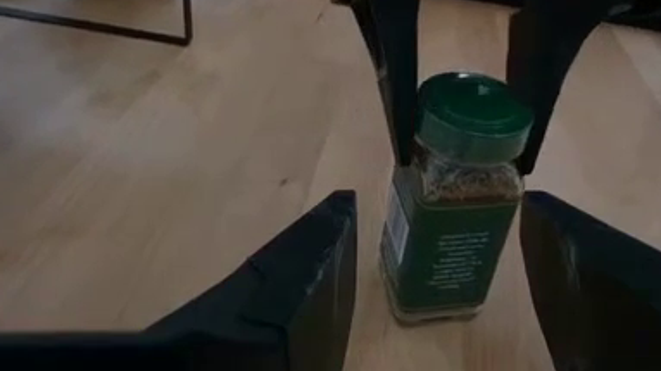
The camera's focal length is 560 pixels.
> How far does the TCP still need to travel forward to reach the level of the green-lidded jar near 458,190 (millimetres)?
84 mm
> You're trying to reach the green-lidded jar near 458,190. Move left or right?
Right
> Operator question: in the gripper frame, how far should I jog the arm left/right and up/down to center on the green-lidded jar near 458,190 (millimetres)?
Right: 14 mm and down: 37 mm
